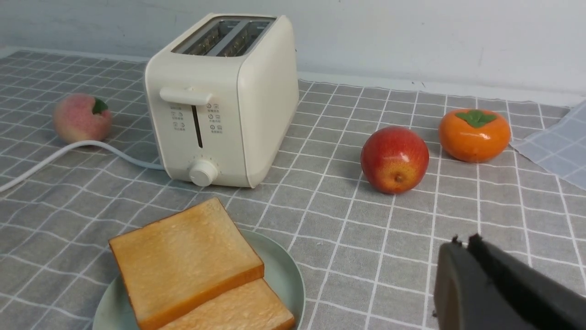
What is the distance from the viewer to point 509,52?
69.6 centimetres

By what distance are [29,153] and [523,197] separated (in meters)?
0.69

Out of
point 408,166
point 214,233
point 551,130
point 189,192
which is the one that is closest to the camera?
point 214,233

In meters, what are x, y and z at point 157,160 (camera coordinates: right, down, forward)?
(-0.206, -0.018, 0.595)

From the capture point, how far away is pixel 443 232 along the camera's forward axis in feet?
1.51

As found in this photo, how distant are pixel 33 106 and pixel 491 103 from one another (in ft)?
2.65

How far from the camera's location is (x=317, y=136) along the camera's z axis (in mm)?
634

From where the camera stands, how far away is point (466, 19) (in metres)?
0.69

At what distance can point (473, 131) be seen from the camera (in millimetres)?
524

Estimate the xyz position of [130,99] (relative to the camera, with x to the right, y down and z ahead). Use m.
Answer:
(-0.314, -0.134, 0.762)

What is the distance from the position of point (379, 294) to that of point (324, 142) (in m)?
0.28

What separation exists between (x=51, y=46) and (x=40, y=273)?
0.77m

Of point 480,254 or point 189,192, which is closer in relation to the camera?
point 480,254

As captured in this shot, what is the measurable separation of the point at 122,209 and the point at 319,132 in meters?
0.30

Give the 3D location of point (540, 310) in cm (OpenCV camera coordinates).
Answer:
(4.7, 2.7, 8.1)

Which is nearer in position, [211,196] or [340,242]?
[340,242]

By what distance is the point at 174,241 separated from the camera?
411 millimetres

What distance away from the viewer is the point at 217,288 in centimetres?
37.2

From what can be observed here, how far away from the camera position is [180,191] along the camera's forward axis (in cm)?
53.8

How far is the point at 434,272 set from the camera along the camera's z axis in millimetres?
415

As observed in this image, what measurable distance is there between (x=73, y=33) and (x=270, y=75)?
698mm

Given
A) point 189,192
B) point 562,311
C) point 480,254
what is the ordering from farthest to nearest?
point 189,192, point 480,254, point 562,311

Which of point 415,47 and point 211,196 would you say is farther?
point 415,47
